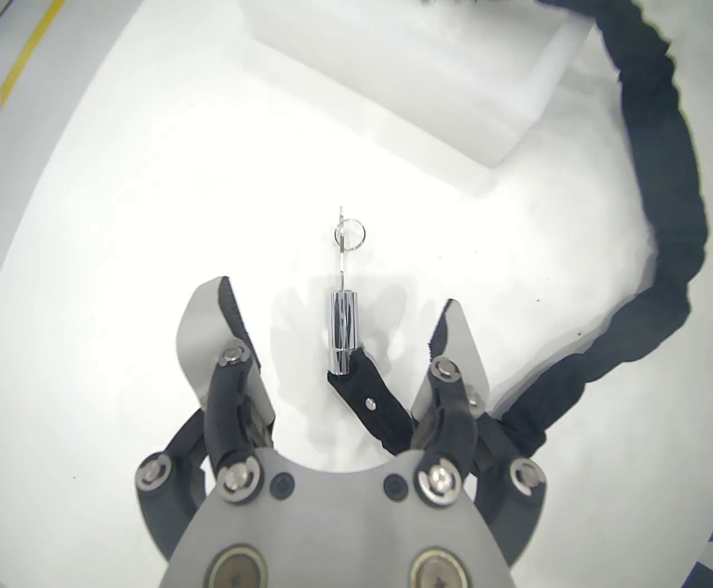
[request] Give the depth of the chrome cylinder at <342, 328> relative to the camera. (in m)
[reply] It's about 0.156 metres away.
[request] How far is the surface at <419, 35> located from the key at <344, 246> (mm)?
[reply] I'd say 132 millimetres.
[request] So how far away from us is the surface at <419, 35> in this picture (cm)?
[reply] Roughly 14.7 centimetres.
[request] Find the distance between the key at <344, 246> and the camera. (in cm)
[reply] It's about 17.6 centimetres away.
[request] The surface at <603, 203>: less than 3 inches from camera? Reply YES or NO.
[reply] NO
